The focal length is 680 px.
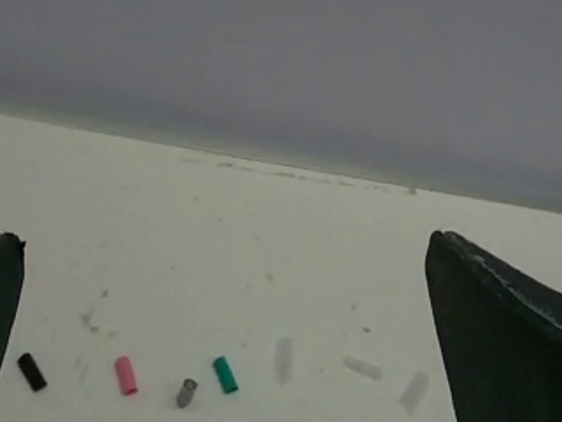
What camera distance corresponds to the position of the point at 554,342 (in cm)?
9.1

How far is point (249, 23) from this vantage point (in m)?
0.71

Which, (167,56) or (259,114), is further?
(259,114)

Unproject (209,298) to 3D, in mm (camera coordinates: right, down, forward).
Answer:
(-69, 82, 663)

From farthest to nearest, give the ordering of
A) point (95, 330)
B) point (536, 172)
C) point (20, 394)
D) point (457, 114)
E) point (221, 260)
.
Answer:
point (536, 172) → point (457, 114) → point (221, 260) → point (95, 330) → point (20, 394)

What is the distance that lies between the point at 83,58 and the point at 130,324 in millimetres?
304

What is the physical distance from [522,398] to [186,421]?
1.689ft

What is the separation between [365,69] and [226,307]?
0.31 meters

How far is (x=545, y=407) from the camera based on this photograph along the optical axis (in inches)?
3.70

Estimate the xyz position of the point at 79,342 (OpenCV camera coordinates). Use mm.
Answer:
(-173, 111, 598)

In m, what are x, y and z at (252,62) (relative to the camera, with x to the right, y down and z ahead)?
(-0.031, -0.166, 0.748)

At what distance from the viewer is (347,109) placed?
808mm

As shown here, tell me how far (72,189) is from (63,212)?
0.03m

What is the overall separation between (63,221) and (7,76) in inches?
7.97

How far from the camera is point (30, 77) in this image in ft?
2.47

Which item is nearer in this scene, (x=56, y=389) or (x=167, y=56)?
(x=56, y=389)

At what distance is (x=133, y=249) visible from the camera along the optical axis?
26.52 inches

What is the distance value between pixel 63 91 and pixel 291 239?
0.31m

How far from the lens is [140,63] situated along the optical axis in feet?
2.44

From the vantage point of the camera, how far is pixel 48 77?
29.70 inches

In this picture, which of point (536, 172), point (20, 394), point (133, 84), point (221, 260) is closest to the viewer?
point (20, 394)

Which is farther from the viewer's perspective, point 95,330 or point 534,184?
point 534,184

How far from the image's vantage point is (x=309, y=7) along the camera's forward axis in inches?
27.45
